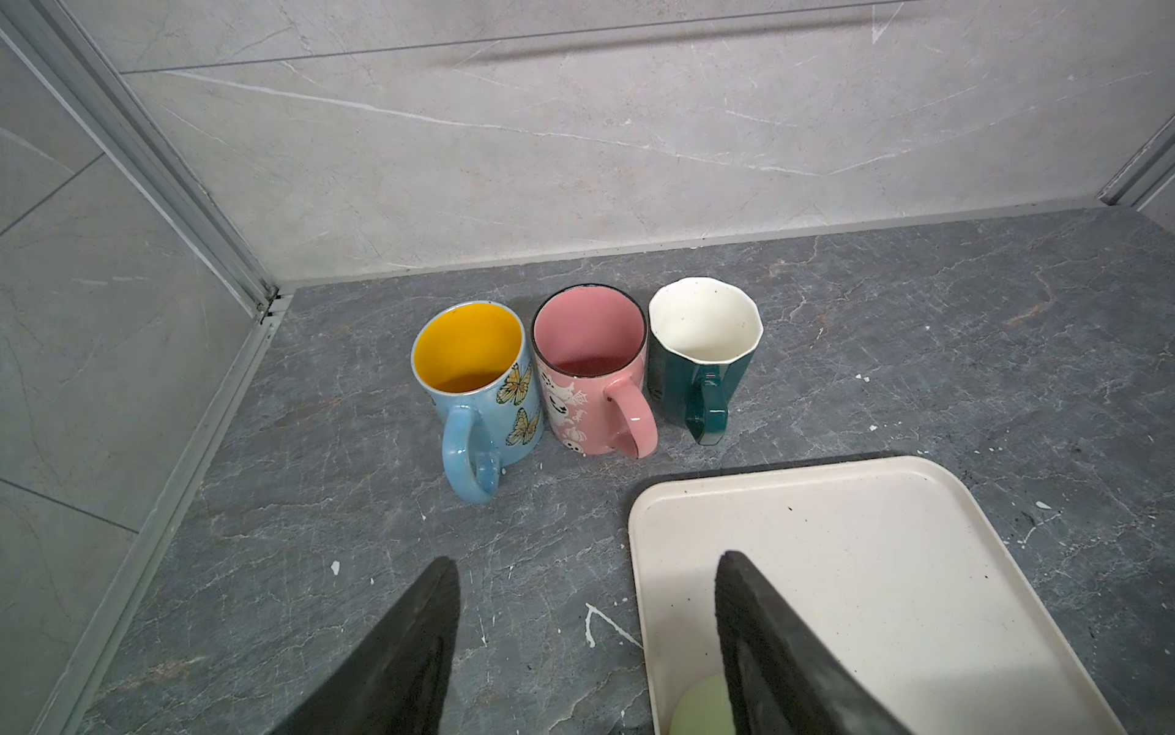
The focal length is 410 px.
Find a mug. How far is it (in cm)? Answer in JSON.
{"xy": [471, 356], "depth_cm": 35.3}
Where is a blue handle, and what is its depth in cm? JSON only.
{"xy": [475, 486], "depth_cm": 28.4}
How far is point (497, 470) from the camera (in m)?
0.339
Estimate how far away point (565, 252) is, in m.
0.564
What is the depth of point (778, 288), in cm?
48.6
